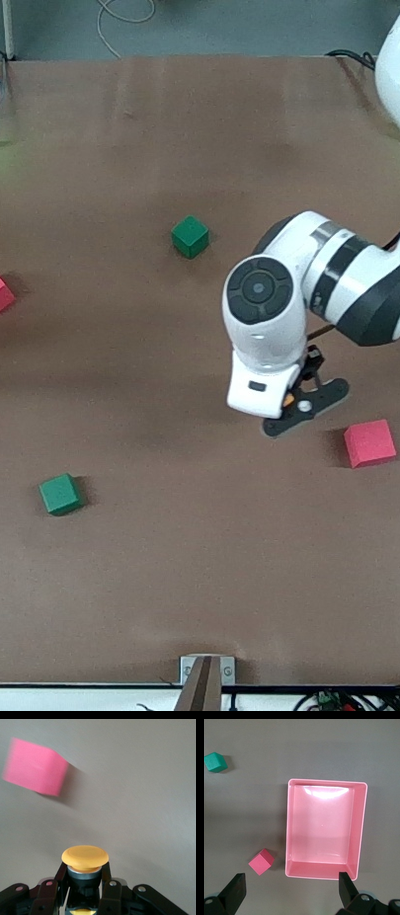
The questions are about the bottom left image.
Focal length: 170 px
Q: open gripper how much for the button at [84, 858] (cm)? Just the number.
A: 3.8
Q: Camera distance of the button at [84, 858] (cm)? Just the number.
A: 12.9
